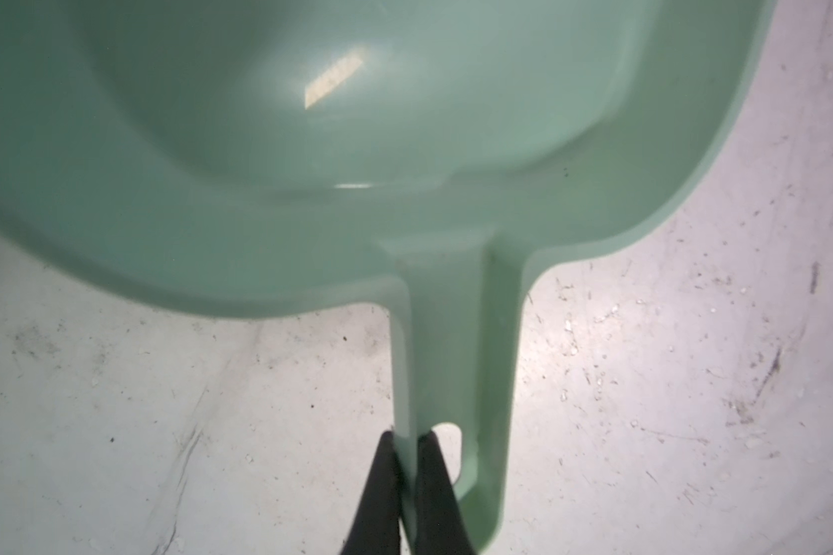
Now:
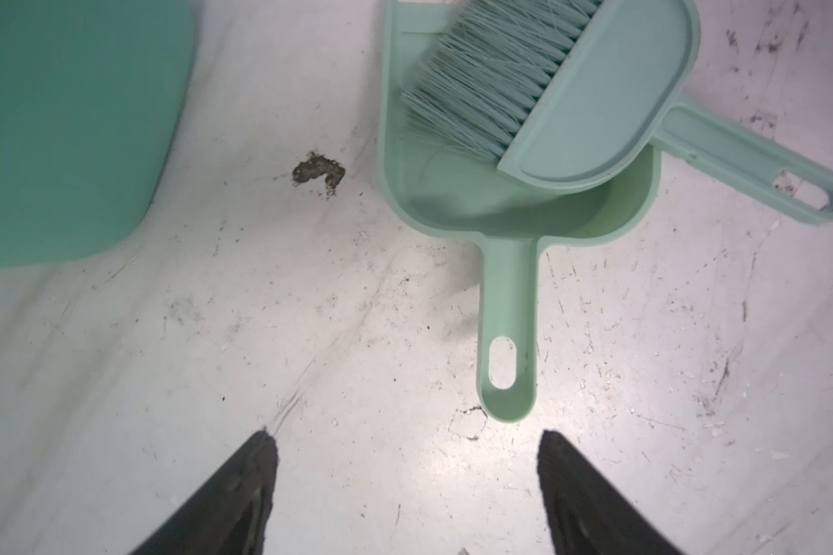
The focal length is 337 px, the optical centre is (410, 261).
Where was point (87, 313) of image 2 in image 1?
out of view
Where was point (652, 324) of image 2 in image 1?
[665, 309]
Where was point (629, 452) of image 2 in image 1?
[629, 472]
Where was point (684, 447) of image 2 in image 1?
[705, 463]
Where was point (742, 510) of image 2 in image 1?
[780, 530]
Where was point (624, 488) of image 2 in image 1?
[621, 513]
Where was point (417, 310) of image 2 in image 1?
[327, 316]
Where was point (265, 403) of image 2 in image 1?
[162, 442]
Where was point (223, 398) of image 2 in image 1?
[112, 439]
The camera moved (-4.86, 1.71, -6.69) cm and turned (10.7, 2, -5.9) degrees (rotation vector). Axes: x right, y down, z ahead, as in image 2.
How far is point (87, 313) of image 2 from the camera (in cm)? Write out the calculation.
Match in image 1: out of view, so can't triangulate
Estimated depth ≈ 22.2 cm
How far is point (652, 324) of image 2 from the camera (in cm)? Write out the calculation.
Match in image 1: (665, 309)
Lens distortion: small
Corrected for the turn = (665, 309) rotated by (-10.7, -2, 5.9) degrees = (650, 400)
Parallax in y = 400 − 324 = 76 px
Pixels from centre = 400 − 261 = 139 px
Depth = (focal length × move down − pixels from centre × move ahead) ÷ parallax = (337 × 1.71 − 139 × (-6.69)) ÷ 76 = (576.27 − (-929.91)) ÷ 76 = 1506.18 ÷ 76 = 19.8 cm
